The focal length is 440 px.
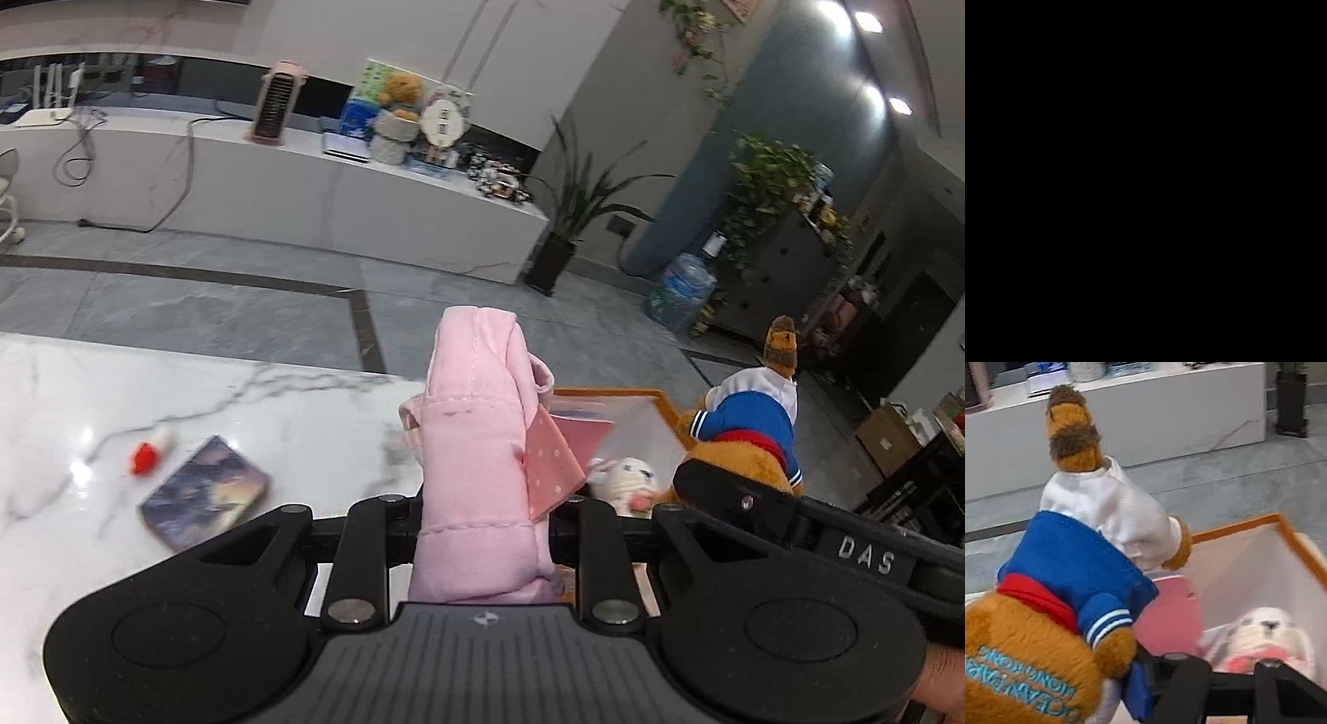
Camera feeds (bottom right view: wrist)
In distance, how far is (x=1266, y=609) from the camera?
33.8cm

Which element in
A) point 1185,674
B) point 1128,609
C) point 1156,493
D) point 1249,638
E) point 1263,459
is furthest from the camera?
point 1263,459

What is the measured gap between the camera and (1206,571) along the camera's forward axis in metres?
0.357

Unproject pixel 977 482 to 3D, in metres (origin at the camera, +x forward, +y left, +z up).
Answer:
(1.395, 0.563, 0.205)

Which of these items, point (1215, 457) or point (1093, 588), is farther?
point (1215, 457)

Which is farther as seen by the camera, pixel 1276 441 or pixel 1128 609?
pixel 1276 441

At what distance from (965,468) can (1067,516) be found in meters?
1.382

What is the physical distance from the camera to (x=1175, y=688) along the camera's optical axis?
8.9 centimetres

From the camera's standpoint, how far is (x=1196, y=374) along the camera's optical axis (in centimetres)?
138.4

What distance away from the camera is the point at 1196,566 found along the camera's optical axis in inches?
13.84

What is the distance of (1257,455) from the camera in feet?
4.993

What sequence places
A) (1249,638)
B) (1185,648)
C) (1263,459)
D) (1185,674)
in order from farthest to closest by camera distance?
(1263,459), (1185,648), (1249,638), (1185,674)

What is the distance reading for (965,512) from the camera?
138.0cm

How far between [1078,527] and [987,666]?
0.045m

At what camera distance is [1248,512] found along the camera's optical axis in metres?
1.262

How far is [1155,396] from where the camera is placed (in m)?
1.392

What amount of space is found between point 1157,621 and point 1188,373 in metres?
1.223

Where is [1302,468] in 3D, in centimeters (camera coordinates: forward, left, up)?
(143.5, -55.0, 24.3)

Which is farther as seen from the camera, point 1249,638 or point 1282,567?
point 1282,567

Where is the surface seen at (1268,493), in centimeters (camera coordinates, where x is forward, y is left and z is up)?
(132.7, -38.8, 14.8)

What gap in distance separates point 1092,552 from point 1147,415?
4.506ft

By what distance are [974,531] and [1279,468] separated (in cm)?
102.8

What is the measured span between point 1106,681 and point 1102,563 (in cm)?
3.1
